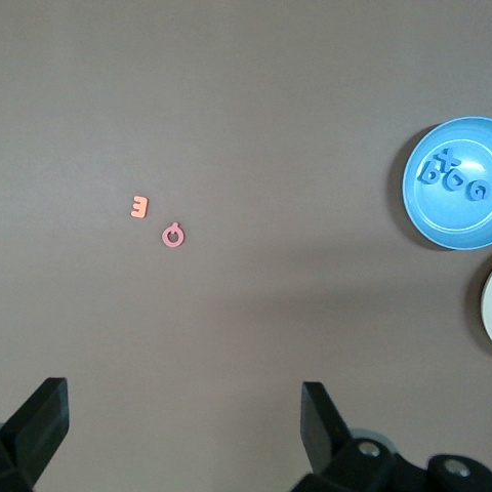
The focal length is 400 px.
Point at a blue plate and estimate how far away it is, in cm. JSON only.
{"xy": [469, 174], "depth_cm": 60.8}
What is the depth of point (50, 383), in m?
0.144
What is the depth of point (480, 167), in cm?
60.7
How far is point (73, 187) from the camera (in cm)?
62.0
